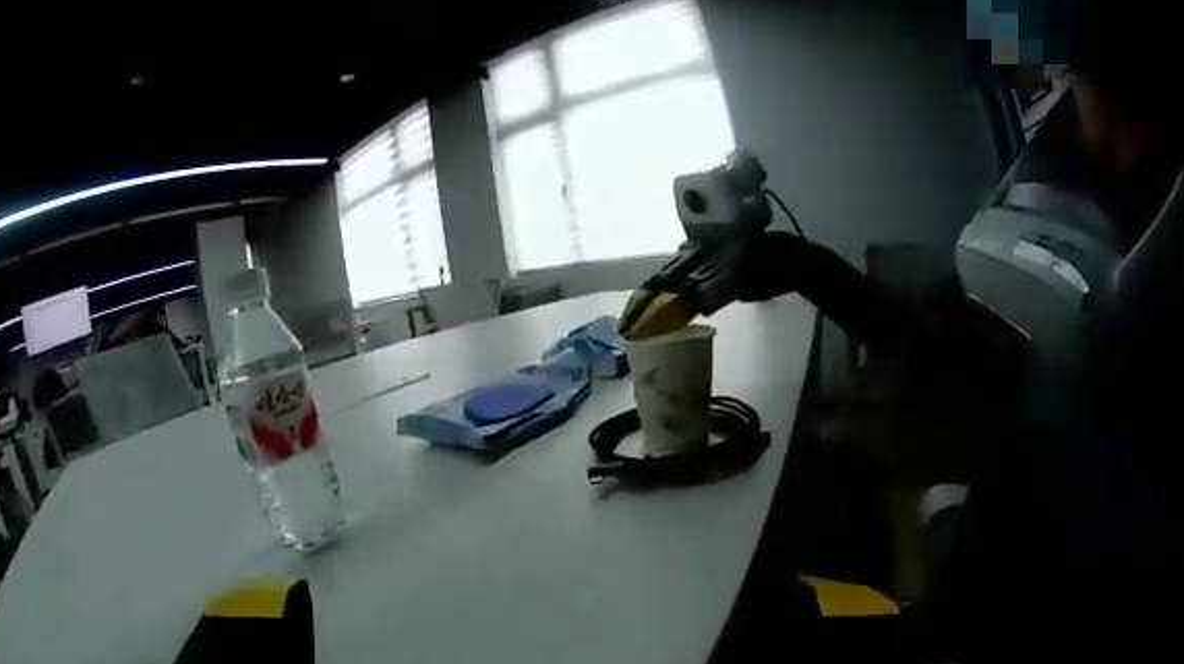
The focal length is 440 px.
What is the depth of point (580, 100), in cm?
254.9
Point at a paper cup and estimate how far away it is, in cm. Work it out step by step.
Pixel: (673, 363)
Endpoints: (636, 398), (710, 384)
Size in pixels = √((710 - 636)² + (398 - 384)²) = 75 px
True size ≈ 5.3 cm
Distance from the camera = focal length × true size / size in pixels = 440 × 5.3 / 75 = 31.1 cm
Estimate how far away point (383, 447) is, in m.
0.413
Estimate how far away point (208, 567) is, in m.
0.208
